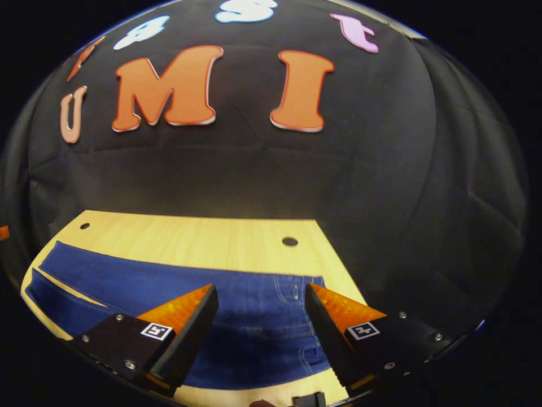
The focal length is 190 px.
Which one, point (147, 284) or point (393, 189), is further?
point (393, 189)

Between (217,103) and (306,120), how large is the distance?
276mm

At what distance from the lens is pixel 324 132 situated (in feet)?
1.749

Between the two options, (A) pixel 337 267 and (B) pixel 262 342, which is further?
(A) pixel 337 267

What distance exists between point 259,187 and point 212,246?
0.885 ft

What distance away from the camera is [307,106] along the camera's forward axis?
0.477m

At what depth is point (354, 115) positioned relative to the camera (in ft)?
1.678

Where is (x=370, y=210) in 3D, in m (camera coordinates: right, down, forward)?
(0.434, 0.029, 0.702)

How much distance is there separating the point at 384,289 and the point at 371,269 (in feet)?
0.518

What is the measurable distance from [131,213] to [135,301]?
0.470m

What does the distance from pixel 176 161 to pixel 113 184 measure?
312 millimetres

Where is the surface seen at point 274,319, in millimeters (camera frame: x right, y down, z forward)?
(11, 263, 296)

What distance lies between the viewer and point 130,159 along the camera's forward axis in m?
0.466

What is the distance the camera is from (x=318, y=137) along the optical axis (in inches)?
21.27

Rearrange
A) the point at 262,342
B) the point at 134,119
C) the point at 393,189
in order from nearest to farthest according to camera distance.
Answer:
the point at 262,342 < the point at 134,119 < the point at 393,189

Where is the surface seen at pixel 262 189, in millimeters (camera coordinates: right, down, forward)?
(-30, -54, 621)

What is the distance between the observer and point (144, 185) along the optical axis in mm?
530

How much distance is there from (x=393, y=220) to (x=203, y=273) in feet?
2.383

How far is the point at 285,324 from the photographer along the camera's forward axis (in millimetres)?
285

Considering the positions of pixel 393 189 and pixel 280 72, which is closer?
pixel 280 72

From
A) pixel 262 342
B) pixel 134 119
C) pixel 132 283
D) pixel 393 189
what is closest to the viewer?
pixel 262 342

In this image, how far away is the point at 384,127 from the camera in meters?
0.545

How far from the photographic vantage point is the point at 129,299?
0.255 metres
